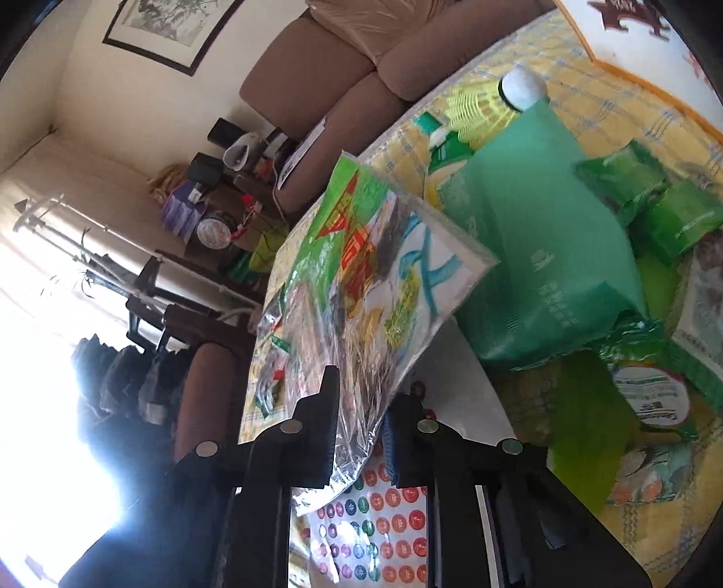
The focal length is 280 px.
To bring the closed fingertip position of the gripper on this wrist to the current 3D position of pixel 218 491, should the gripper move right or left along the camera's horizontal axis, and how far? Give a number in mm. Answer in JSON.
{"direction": "left", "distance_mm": 39}

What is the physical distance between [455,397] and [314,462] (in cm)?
6.7

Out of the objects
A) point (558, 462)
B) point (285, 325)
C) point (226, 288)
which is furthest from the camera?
point (226, 288)

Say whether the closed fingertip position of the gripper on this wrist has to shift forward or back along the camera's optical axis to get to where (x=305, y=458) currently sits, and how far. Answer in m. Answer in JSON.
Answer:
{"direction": "back", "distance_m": 0.059}

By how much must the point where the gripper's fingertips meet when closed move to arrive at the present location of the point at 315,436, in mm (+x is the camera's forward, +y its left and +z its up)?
(-51, 14, -6)

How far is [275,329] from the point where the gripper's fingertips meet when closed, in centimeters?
24.7

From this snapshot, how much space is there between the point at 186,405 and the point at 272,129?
1.493m

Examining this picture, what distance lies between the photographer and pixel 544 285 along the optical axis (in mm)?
75

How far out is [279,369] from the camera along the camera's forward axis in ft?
0.930

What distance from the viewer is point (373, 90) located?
2.372 ft

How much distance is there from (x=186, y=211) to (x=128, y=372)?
1.127 m

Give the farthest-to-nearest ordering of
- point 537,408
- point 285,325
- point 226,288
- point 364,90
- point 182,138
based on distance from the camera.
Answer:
point 182,138
point 226,288
point 364,90
point 285,325
point 537,408

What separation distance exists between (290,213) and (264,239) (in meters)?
0.235

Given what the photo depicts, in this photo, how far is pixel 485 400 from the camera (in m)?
0.098

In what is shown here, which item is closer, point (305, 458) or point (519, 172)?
point (305, 458)

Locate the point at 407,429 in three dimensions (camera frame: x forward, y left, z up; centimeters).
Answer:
(7.9, -1.6, -4.0)

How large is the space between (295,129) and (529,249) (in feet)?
5.006

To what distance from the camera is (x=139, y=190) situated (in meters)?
1.425

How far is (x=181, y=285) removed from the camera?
139.6 centimetres

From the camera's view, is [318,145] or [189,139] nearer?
[318,145]

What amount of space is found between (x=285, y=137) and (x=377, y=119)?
82.4cm

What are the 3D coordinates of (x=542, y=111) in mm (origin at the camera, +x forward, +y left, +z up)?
(89, -91, 92)

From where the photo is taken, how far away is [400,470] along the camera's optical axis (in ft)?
0.214

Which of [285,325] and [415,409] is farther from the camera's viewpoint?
[285,325]

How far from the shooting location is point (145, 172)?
1.480 meters

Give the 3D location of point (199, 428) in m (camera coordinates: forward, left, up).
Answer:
(0.618, 0.427, -0.351)

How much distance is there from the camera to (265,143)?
1096 millimetres
